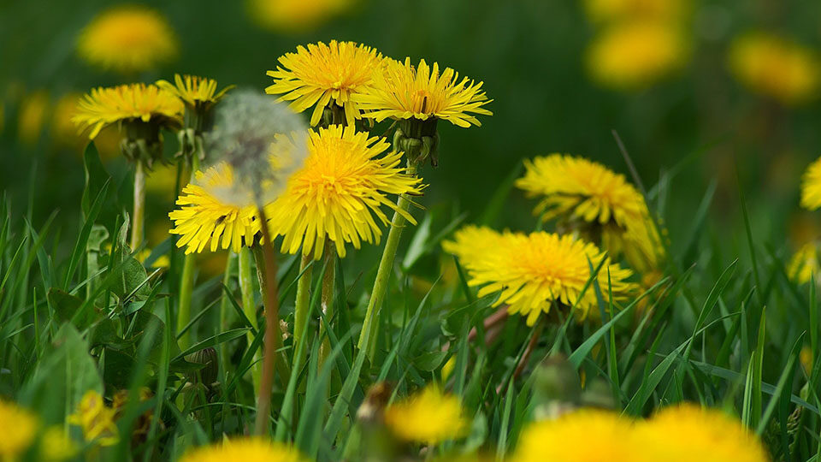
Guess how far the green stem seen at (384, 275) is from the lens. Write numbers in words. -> forty centimetres
